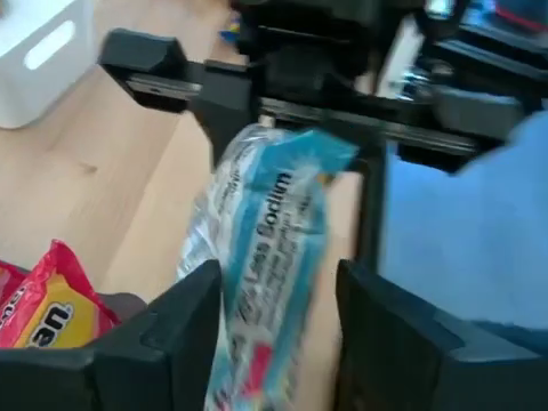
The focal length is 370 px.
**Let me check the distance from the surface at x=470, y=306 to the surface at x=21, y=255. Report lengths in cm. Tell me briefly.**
Just about 139.3 centimetres.

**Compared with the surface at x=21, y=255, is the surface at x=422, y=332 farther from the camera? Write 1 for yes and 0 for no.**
0

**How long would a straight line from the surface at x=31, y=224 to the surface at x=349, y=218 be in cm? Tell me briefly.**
Close to 27.8 centimetres.

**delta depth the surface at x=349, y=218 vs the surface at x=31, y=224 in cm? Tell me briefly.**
7.9 centimetres.

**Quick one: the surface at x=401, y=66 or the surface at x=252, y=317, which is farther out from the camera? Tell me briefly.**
Looks like the surface at x=401, y=66.

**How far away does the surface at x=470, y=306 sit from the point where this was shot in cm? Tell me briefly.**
Somewhere near 131.4 centimetres.

